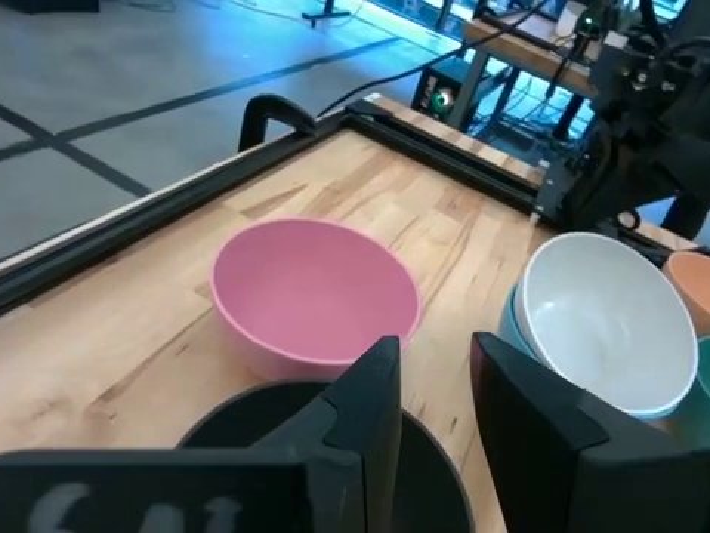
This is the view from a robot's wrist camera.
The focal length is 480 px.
Input: What's the straight distance from the point at (525, 99) over to the point at (88, 133)?
A: 268 centimetres B: 139 centimetres C: 517 centimetres
Output: A: 268 centimetres
Input: What's the straight distance from the point at (690, 128) over to the point at (33, 193)?
A: 111 centimetres B: 36 centimetres C: 194 centimetres D: 63 centimetres
Output: C: 194 centimetres
Input: What's the straight distance from the point at (198, 85) over to the point at (24, 316)?
A: 446 centimetres B: 156 centimetres C: 264 centimetres
Output: C: 264 centimetres
Input: Let me know the depth of the point at (690, 128).
A: 33 centimetres B: 75 centimetres C: 50 centimetres
Output: A: 33 centimetres
Input: does the camera sit more than 100 centimetres from the point at (33, 193)
A: No B: Yes
Output: B: Yes
